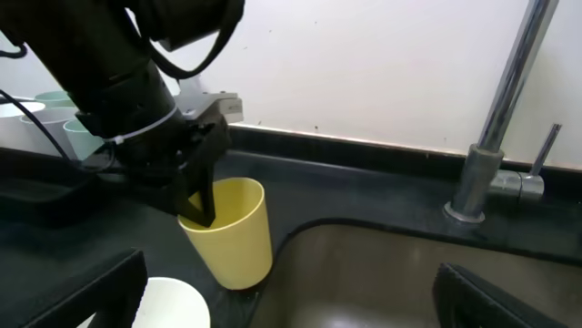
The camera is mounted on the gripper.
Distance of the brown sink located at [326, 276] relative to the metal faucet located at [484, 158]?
~0.225 m.
